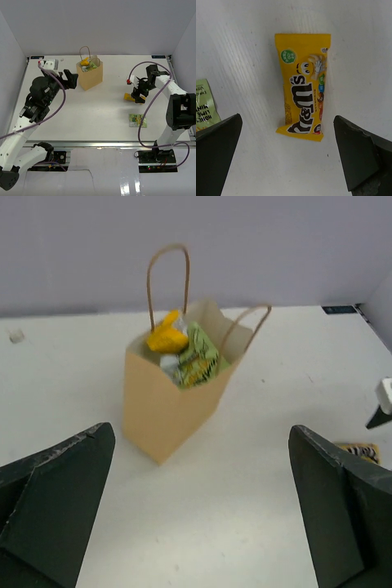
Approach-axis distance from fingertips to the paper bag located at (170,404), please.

About 14.0 centimetres

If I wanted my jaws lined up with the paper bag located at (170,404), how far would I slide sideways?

4.2 centimetres left

